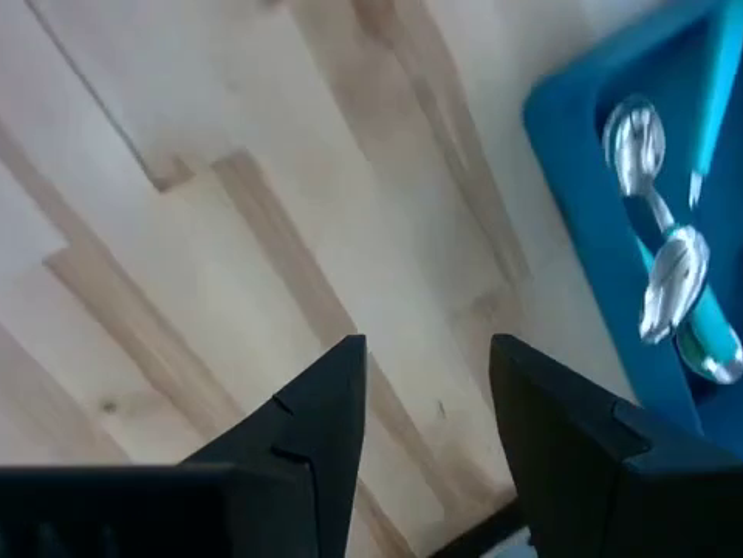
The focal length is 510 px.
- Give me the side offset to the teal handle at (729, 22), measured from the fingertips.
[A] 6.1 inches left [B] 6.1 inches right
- [B]
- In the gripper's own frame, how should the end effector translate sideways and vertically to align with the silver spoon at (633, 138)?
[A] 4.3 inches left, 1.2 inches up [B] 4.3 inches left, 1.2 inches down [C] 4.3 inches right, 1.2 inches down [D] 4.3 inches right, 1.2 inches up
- [D]
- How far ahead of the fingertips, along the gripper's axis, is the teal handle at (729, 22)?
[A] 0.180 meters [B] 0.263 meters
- [A]
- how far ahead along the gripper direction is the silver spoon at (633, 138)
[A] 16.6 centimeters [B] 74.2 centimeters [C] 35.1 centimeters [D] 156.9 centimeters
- [A]
